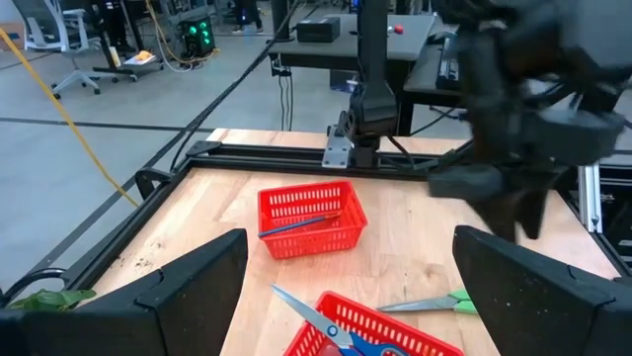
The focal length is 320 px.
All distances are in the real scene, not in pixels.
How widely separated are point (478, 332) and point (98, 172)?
2.54 meters

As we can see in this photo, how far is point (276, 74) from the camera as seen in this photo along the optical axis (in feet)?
3.53

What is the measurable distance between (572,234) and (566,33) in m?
0.41

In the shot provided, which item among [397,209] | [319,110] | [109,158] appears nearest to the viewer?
[397,209]

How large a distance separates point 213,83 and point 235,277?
3927 millimetres

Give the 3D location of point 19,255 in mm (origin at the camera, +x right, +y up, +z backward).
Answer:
(-1527, -379, -1614)

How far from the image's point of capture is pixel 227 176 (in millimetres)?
655

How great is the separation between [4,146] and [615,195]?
3.69 meters

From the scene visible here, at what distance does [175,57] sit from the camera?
417.8 centimetres

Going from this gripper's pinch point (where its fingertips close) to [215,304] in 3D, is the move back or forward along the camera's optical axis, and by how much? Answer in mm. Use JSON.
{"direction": "back", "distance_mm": 28}

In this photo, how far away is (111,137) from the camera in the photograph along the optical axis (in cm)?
265.0

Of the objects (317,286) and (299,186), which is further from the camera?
(299,186)

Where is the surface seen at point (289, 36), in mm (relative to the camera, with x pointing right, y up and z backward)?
(-91, 456, -1003)

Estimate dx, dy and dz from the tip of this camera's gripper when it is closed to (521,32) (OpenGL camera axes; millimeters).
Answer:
(142, 130, -126)

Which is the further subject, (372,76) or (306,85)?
(306,85)

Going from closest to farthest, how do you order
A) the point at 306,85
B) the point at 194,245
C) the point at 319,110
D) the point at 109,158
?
the point at 194,245 → the point at 109,158 → the point at 319,110 → the point at 306,85

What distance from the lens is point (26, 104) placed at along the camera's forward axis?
328.5 cm

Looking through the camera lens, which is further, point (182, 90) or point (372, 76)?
point (182, 90)

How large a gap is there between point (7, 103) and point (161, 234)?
4.21 metres

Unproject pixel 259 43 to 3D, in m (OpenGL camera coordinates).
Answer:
(-0.939, 2.181, -5.033)

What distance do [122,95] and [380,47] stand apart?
3.74 m

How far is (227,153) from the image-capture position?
0.70 meters

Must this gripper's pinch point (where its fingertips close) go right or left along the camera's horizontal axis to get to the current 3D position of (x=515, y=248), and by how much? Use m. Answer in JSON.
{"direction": "right", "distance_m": 0.042}

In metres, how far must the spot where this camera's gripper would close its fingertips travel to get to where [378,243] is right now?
0.40

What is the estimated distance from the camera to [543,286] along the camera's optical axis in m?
0.07

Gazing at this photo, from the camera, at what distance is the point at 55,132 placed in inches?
108.68

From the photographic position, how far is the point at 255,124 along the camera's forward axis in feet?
8.86
